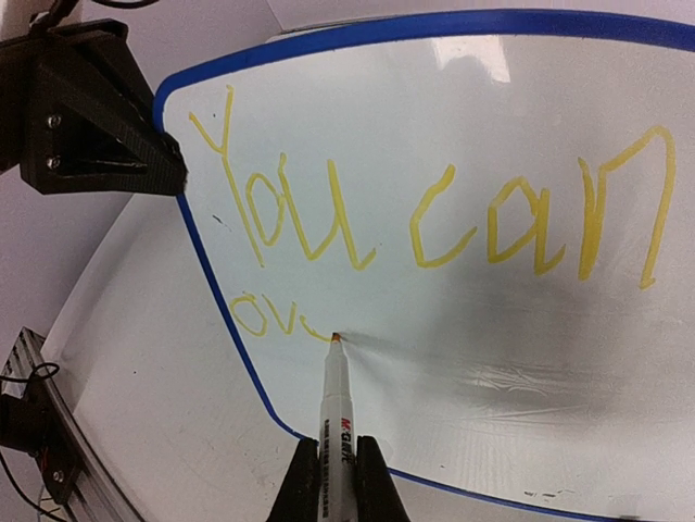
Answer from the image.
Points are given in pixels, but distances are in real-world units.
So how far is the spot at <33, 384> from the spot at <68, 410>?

8.4 centimetres or so.

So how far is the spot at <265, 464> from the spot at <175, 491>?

approx 9.5 centimetres

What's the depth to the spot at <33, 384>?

The depth is 36.1 centimetres.

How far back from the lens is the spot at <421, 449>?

That's 16.4 centimetres.

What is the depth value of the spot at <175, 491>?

I'd estimate 25.1 centimetres.

